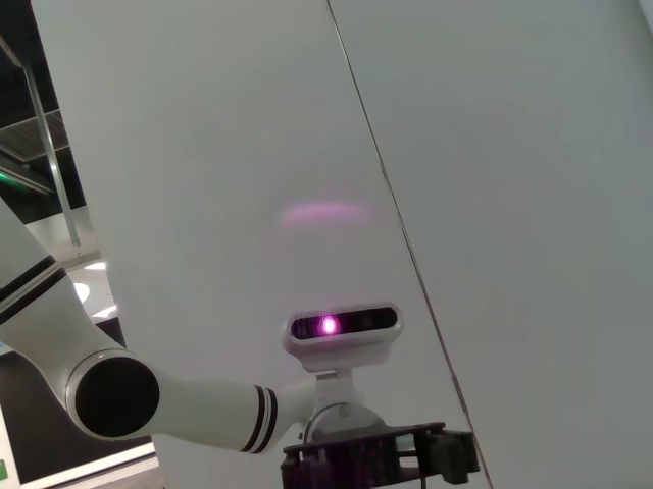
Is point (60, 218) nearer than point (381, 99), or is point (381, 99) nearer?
point (381, 99)

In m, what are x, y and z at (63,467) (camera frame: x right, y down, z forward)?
(-1.515, 1.244, 3.507)

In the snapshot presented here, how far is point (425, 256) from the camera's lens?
0.802m

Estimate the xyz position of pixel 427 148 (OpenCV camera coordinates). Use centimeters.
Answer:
(12.6, -13.2, 83.1)

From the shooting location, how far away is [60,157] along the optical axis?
273.5 centimetres

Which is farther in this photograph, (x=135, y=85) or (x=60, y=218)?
(x=60, y=218)

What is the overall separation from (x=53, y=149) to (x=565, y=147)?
233.2 centimetres

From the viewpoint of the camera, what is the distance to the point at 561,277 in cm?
78.8

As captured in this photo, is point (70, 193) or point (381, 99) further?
point (70, 193)

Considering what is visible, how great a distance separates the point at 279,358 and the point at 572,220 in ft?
1.366

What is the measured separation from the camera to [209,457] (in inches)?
29.79

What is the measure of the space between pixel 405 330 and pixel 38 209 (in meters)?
2.755

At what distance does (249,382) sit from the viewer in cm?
78.0

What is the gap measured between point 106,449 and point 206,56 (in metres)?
3.187

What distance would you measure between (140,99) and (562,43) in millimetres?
585

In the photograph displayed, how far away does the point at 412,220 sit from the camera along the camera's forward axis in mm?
812

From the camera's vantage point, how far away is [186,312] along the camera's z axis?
2.635 feet

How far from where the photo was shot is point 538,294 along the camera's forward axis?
78.5 centimetres

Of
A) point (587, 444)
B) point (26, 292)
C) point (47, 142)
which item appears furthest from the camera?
point (47, 142)

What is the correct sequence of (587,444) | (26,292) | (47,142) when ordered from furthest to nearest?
(47,142)
(587,444)
(26,292)

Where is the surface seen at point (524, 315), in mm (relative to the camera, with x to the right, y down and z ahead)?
(241, 87, 781)

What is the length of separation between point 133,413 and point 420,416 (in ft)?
1.446

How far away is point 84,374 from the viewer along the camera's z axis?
16.15 inches
